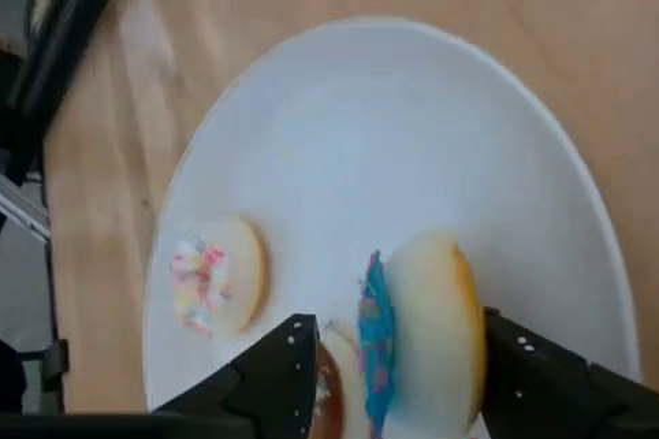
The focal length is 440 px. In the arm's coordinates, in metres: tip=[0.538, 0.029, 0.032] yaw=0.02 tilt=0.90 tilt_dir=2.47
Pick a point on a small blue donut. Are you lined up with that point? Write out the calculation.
Small blue donut: pixel (409, 342)
Spot straight below the gripper: (393, 323)
Gap right in the picture: about 0.008 m
Gap up in the picture: about -0.005 m
Picture right, in the arm's axes = (cos(yaw), sin(yaw)) = (cos(0.02), sin(0.02)) = (1.000, 0.020)
Picture up, in the arm's axes = (-sin(yaw), cos(yaw)) = (-0.020, 1.000)
Move = gap right * picture right + gap up * picture up = 0.008 * (1.000, 0.020) + (-0.005) * (-0.020, 1.000) = (0.008, -0.005) m
Target = tip + move = (0.538, 0.029) + (0.008, -0.005) = (0.546, 0.024) m
Distance to move = sqrt(0.008^2 + (-0.005)^2) = 0.009 m
Lined up (within 0.02 m)? 0.009 < 0.02, so yes
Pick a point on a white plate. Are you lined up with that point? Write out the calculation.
White plate: pixel (458, 149)
Spot straight below the gripper: (393, 323)
Gap right in the picture: about 0.013 m
Gap up in the picture: about 0.045 m
Picture right, in the arm's axes = (cos(yaw), sin(yaw)) = (cos(0.02), sin(0.02)) = (1.000, 0.020)
Picture up, in the arm's axes = (-sin(yaw), cos(yaw)) = (-0.020, 1.000)
Move = gap right * picture right + gap up * picture up = 0.013 * (1.000, 0.020) + 0.045 * (-0.020, 1.000) = (0.012, 0.045) m
Target = tip + move = (0.538, 0.029) + (0.012, 0.045) = (0.550, 0.074) m
Distance to move = sqrt(0.012^2 + 0.045^2) = 0.047 m
Lined up (within 0.02 m)? 0.047 >= 0.02, so no
